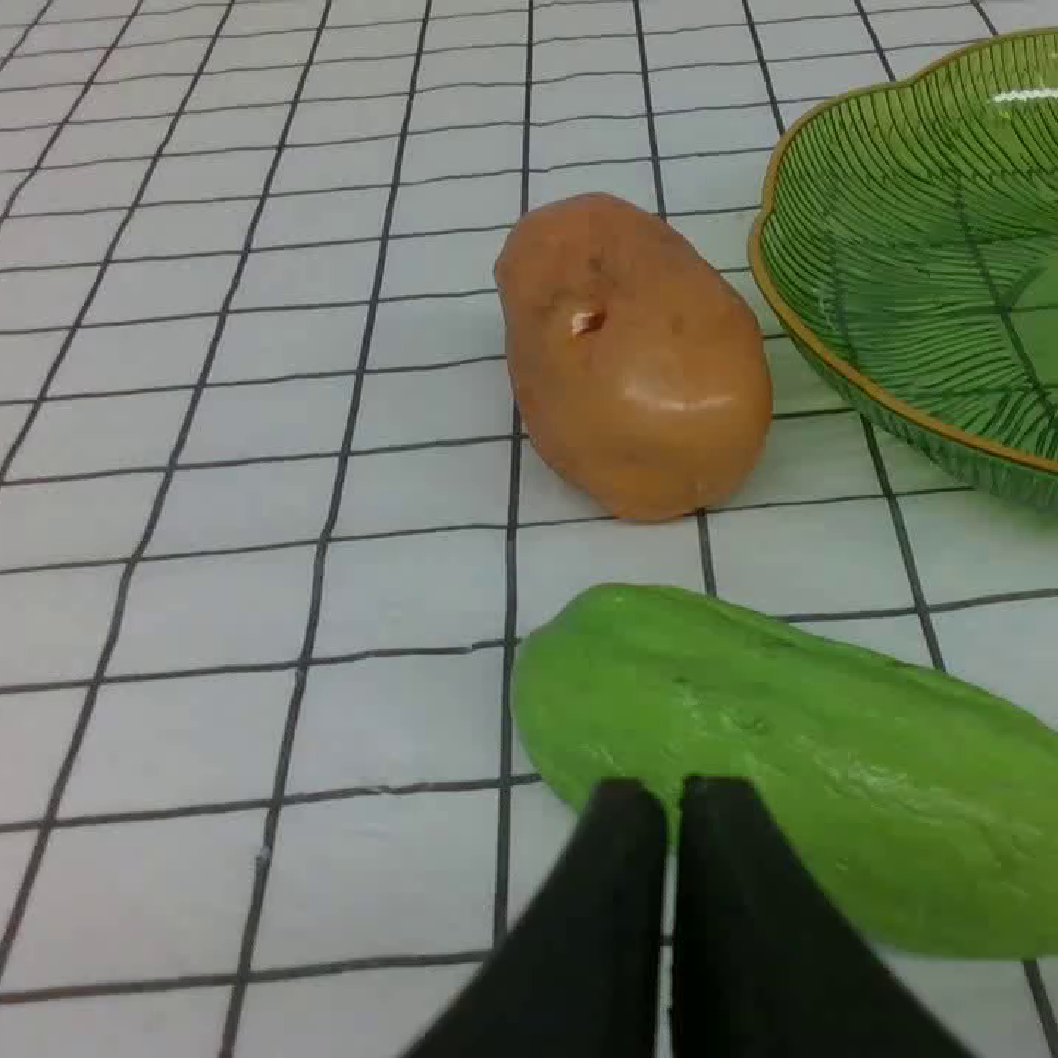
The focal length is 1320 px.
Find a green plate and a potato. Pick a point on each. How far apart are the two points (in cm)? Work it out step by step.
Green plate: pixel (873, 340), depth ~ 38.3 cm
Potato: pixel (637, 354), depth ~ 29.7 cm
Difference in the image plane ~ 7.0 cm
Depth difference = 38.3 - 29.7 = 8.6 cm
Straight-line distance = sqrt(difference in the image plane**2 + depth difference**2) = sqrt(7.0**2 + 8.6**2) = 11.1 cm
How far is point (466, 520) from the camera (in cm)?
34.2
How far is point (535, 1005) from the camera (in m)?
0.078
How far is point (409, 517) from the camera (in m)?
0.344
